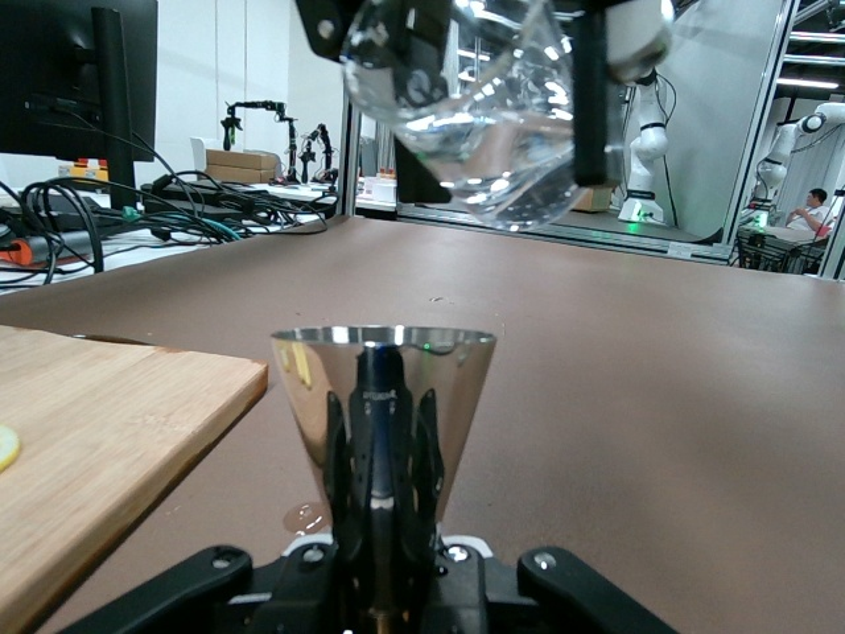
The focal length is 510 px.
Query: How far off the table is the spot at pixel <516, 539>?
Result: 0 centimetres.
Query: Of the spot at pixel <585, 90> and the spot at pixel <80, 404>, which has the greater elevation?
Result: The spot at pixel <585, 90>.
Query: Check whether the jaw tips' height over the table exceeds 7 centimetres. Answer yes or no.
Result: No.
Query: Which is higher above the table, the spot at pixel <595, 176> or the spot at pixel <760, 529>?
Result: The spot at pixel <595, 176>.
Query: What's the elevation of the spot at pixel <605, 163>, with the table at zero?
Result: 16 centimetres.
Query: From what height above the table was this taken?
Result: 15 centimetres.
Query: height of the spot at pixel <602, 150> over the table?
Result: 16 centimetres.
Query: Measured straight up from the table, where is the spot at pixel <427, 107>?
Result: 17 centimetres.
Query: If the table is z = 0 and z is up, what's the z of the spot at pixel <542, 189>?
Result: 15 centimetres.
